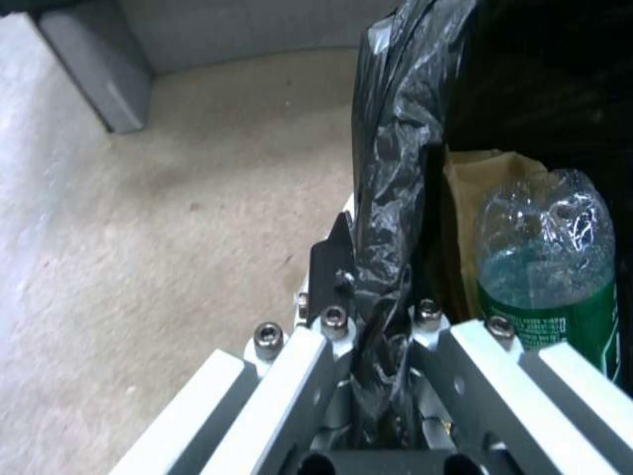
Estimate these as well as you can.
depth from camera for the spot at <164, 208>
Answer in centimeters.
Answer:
52 cm from the camera.
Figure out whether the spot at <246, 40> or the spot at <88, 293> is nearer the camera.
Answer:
It's the spot at <88, 293>.
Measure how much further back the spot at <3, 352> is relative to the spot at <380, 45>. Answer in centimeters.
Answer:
Around 33 cm deeper.
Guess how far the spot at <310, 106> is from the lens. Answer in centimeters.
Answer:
I'd say 58 cm.
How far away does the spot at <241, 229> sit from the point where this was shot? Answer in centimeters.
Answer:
Around 49 cm.
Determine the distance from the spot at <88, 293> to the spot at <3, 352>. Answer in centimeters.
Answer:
I'd say 12 cm.
